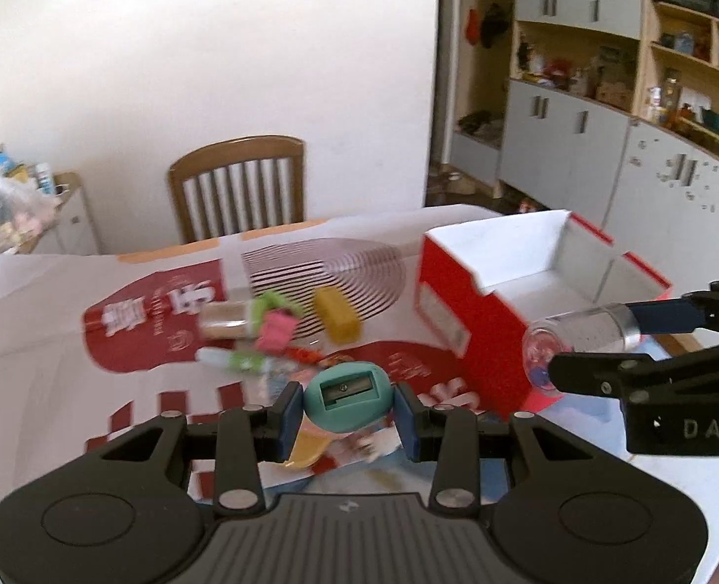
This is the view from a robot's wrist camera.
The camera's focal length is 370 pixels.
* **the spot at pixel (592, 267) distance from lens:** 0.48 meters
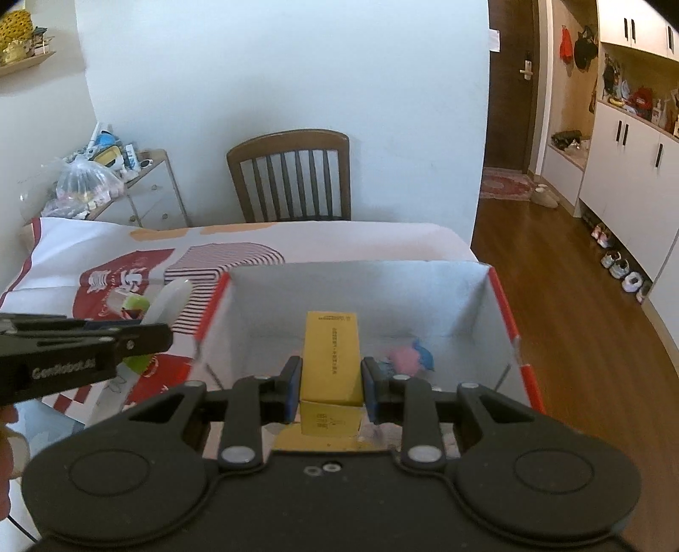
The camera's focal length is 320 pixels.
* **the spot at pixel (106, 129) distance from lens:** 1.01 meters
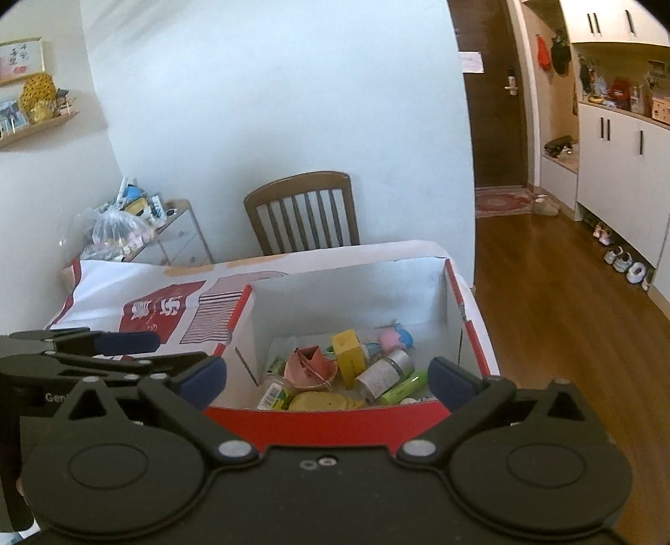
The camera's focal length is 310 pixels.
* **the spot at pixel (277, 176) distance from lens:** 1.25 meters
